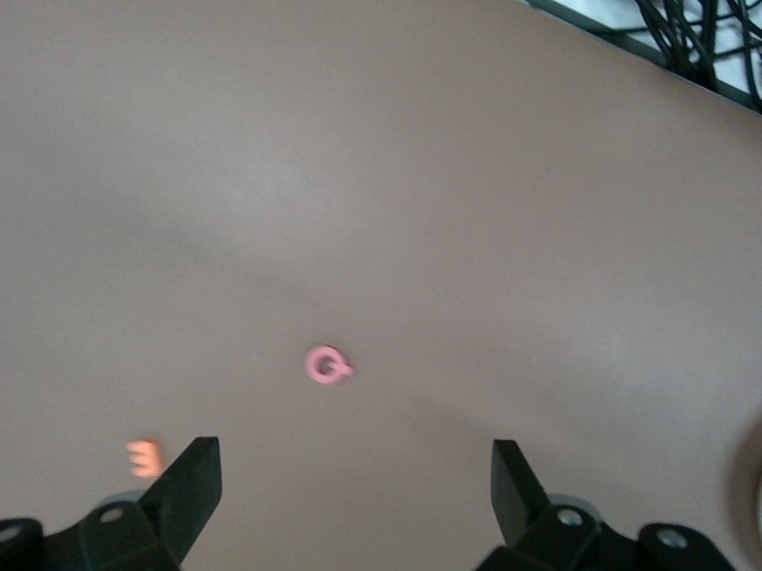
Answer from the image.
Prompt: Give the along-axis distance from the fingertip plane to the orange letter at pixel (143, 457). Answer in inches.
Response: 9.9

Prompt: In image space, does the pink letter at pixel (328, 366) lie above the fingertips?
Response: yes

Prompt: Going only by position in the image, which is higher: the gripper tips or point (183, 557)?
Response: the gripper tips

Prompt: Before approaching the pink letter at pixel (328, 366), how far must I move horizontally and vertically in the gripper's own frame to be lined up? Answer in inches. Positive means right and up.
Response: -1.6, -1.1

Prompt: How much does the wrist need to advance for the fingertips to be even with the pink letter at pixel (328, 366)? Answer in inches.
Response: 9.8

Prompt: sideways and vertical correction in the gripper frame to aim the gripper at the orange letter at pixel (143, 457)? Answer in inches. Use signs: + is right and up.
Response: -8.4, -4.5

